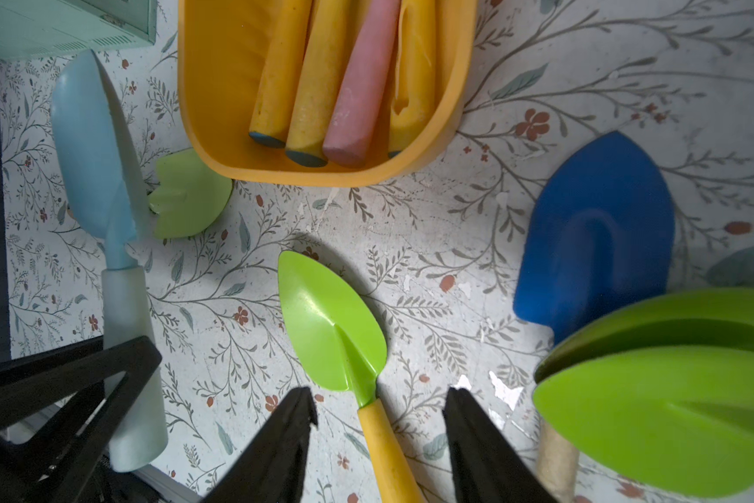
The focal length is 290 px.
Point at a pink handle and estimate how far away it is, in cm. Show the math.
Location: (351, 122)
Edges: (347, 65), (387, 77)
Span in pixels = √((387 - 347)² + (77 - 65)²) = 42 px
True span ≈ 2.2 cm
Distance from the camera = focal length × true span / span in pixels = 290 × 2.2 / 42 = 15.2 cm
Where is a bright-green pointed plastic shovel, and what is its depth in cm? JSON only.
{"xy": [331, 323], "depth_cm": 21.4}
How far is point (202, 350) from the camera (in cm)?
27.7
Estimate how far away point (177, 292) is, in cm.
28.8
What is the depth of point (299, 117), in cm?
16.8
